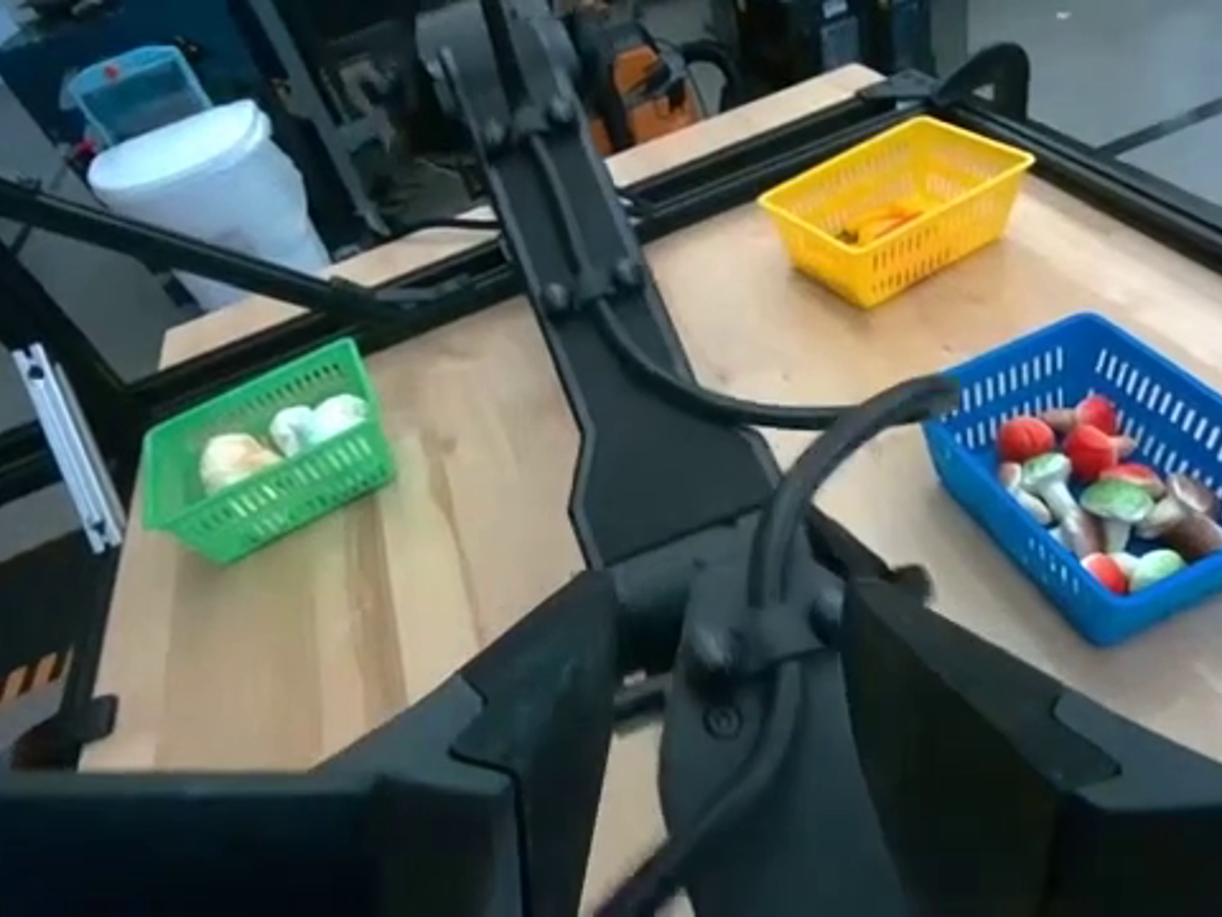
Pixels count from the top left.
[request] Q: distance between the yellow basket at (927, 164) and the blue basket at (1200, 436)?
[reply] 32.7 centimeters
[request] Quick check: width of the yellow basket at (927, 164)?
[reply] 16.1 centimeters
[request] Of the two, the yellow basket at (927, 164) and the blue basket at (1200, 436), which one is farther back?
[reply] The yellow basket
